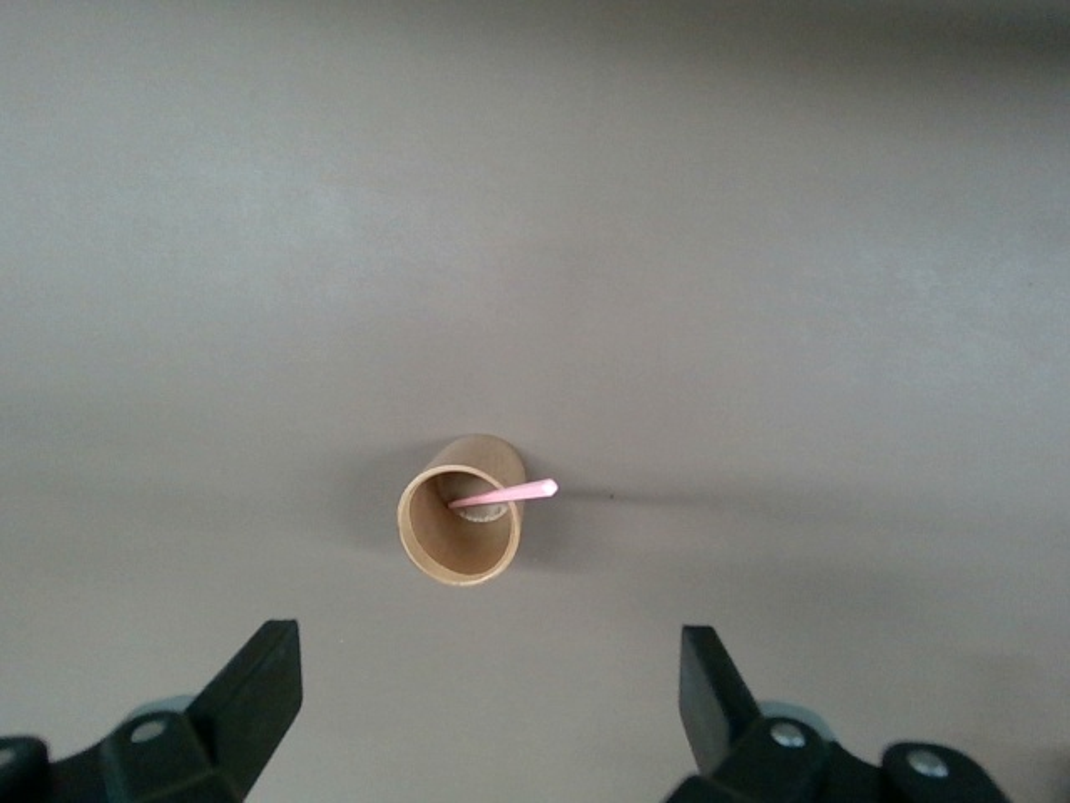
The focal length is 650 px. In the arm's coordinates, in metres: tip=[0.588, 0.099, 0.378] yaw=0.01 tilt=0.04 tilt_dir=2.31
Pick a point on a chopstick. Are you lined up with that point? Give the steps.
Chopstick: at (502, 497)
Going straight down, the gripper lands at: (533, 436)
Offset right in the image ≈ -0.016 m
Offset up in the image ≈ -0.019 m
Image right, in the arm's axes = (cos(yaw), sin(yaw)) = (cos(0.01), sin(0.01)) = (1.000, 0.010)
Image up, in the arm's axes = (-sin(yaw), cos(yaw)) = (-0.010, 1.000)
Move = offset right * image right + offset up * image up = -0.016 * (1.000, 0.010) + (-0.019) * (-0.010, 1.000) = (-0.016, -0.019) m
Target = tip + move = (0.588, 0.099) + (-0.016, -0.019) = (0.572, 0.080) m
Distance to move = sqrt((-0.016)^2 + (-0.019)^2) = 0.025 m
Lined up (within 0.02 m)? 0.025 >= 0.02, so no
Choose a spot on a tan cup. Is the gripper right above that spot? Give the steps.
Tan cup: at (460, 532)
Going straight down, the gripper lands at: (533, 436)
Offset right in the image ≈ -0.057 m
Offset up in the image ≈ -0.069 m
Image right, in the arm's axes = (cos(yaw), sin(yaw)) = (cos(0.01), sin(0.01)) = (1.000, 0.010)
Image up, in the arm's axes = (-sin(yaw), cos(yaw)) = (-0.010, 1.000)
Move = offset right * image right + offset up * image up = -0.057 * (1.000, 0.010) + (-0.069) * (-0.010, 1.000) = (-0.056, -0.070) m
Target = tip + move = (0.588, 0.099) + (-0.056, -0.070) = (0.532, 0.029) m
Distance to move = sqrt((-0.056)^2 + (-0.070)^2) = 0.090 m
Lined up (within 0.02 m)? 0.090 >= 0.02, so no
